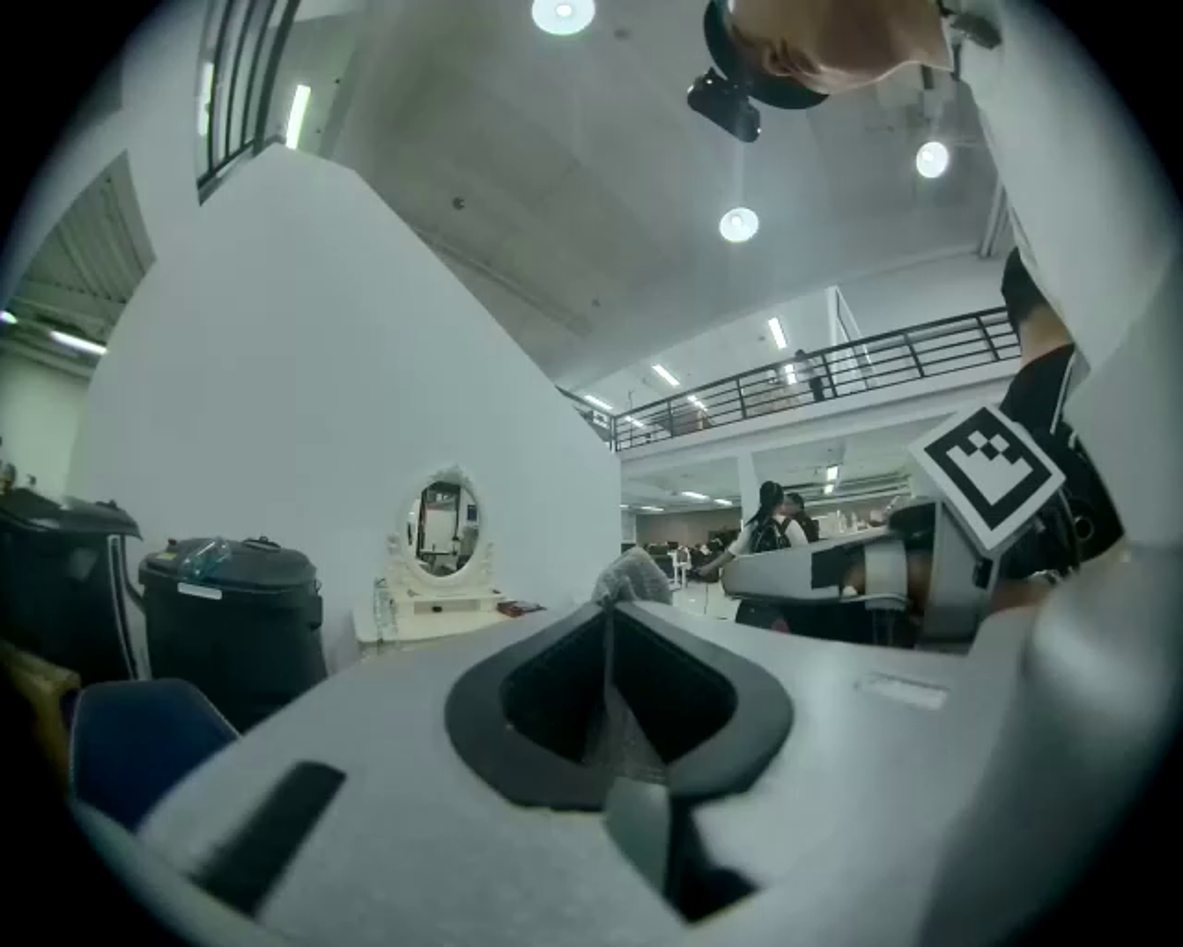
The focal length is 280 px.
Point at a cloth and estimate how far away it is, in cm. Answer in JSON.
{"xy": [631, 579], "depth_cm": 11.3}
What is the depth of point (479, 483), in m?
1.711
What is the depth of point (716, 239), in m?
3.127
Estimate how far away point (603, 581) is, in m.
0.114
